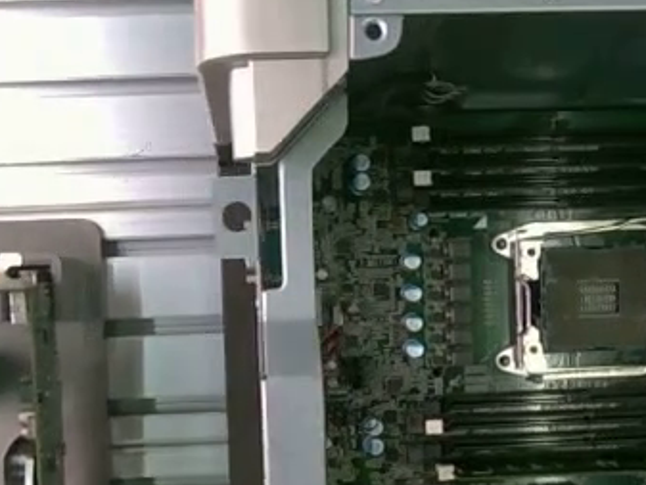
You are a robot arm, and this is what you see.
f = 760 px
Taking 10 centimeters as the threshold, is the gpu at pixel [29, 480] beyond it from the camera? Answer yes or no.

yes

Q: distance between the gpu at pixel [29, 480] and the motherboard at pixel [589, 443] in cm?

25.7 centimeters

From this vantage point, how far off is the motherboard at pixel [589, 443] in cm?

36.2 centimeters

